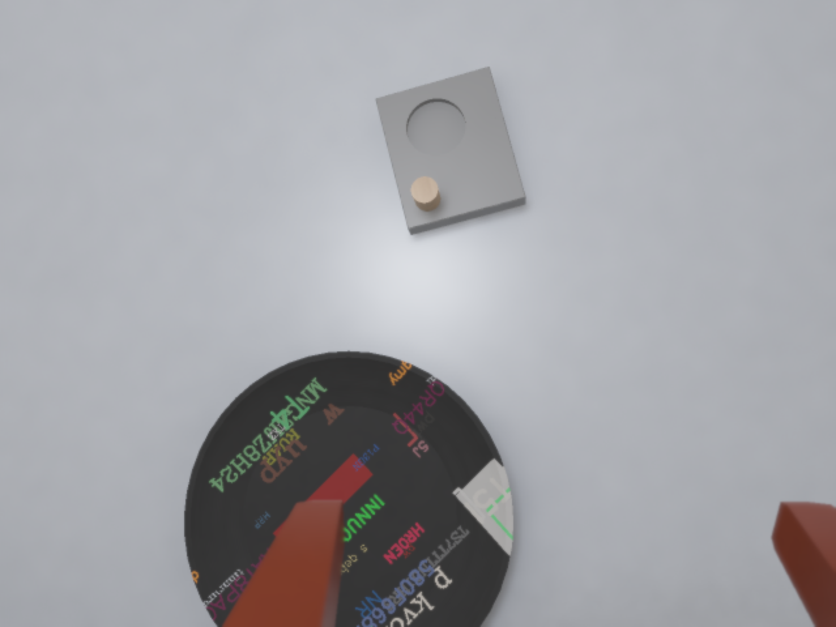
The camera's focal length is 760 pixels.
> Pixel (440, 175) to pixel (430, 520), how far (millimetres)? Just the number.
153
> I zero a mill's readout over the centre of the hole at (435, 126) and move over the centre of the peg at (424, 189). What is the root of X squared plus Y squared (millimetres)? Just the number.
34
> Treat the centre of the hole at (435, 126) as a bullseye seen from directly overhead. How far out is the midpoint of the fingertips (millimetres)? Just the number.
151
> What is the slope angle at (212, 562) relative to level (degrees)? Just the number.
22
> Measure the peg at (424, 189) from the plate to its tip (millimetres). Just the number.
14
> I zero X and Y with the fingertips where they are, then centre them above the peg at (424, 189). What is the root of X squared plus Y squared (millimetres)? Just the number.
120
